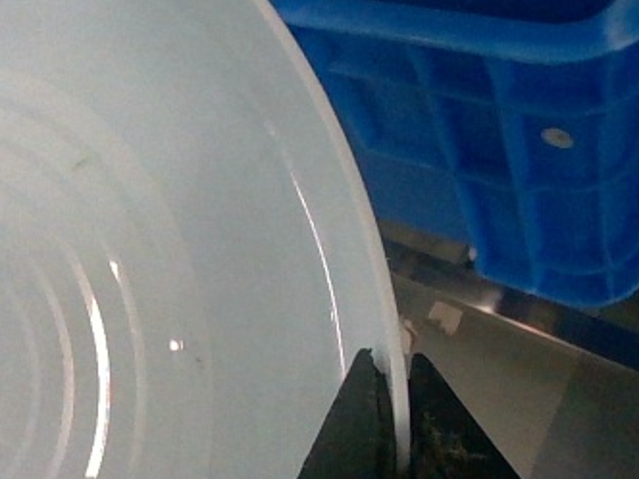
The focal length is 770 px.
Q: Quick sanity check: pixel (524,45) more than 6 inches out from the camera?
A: Yep
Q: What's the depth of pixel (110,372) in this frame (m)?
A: 0.120 meters
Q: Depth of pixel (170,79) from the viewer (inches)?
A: 4.6 inches
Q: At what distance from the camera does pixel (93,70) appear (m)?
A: 0.123 meters
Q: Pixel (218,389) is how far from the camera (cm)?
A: 11.4 centimeters
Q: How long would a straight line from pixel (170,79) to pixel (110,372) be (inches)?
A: 1.8 inches
